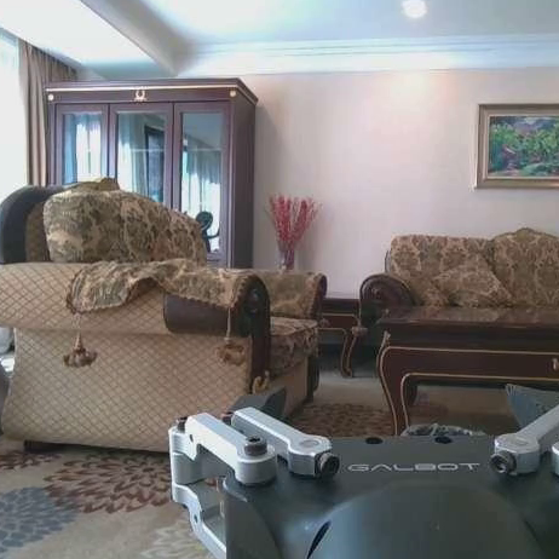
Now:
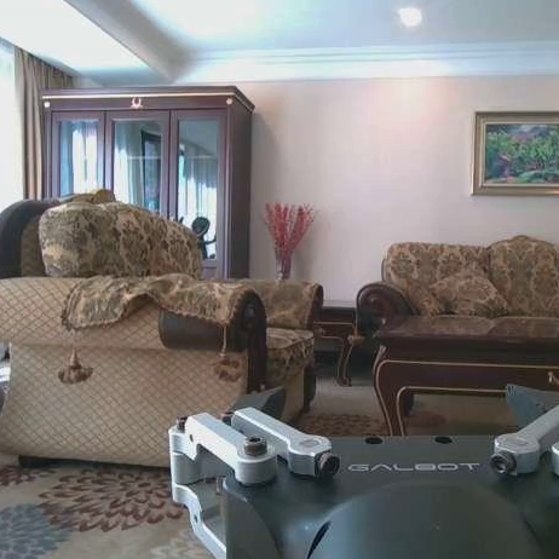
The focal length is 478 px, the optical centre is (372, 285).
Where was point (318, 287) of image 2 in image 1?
[322, 277]
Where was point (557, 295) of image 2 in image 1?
out of view
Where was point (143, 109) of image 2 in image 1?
[146, 101]
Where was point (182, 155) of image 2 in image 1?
[185, 149]
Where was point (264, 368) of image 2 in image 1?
[268, 355]
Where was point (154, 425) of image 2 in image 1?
[158, 410]
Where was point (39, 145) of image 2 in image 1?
[43, 138]
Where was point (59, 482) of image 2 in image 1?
[64, 466]
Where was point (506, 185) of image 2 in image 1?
[510, 178]
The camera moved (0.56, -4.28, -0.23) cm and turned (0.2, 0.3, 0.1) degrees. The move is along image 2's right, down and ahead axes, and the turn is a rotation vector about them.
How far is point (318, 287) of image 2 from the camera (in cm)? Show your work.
Same point in image 1: (322, 277)
Lens distortion: small
Without the rotation = (322, 277) rotated by (-0.2, -0.3, -0.1) degrees = (319, 279)
Disparity in y = 279 − 287 = -8 px, too small to triangulate
Depth ≈ 241.9 cm
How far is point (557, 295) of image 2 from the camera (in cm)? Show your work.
Same point in image 1: out of view, so can't triangulate
Depth ≈ 332.9 cm
